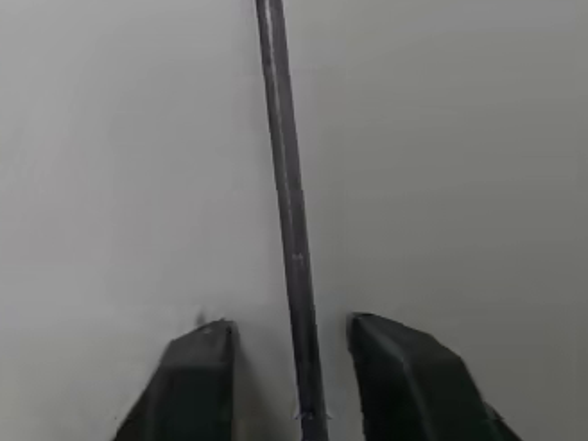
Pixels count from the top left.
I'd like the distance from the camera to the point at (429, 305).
roughly 0.104 m
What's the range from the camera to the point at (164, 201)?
roughly 0.099 m
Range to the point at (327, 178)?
roughly 0.101 m
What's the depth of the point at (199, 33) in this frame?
roughly 0.099 m
